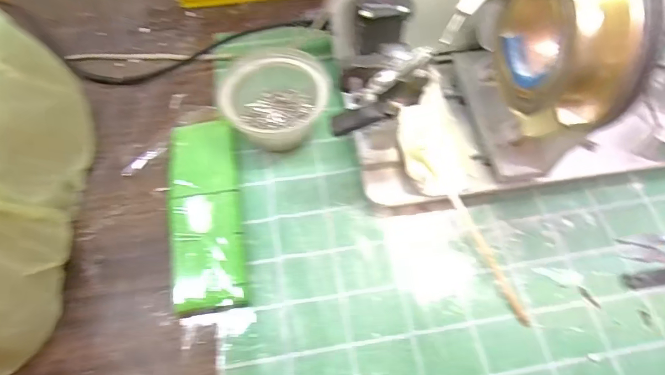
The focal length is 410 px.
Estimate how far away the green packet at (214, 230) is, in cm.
36.7
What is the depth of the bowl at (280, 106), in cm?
40.0
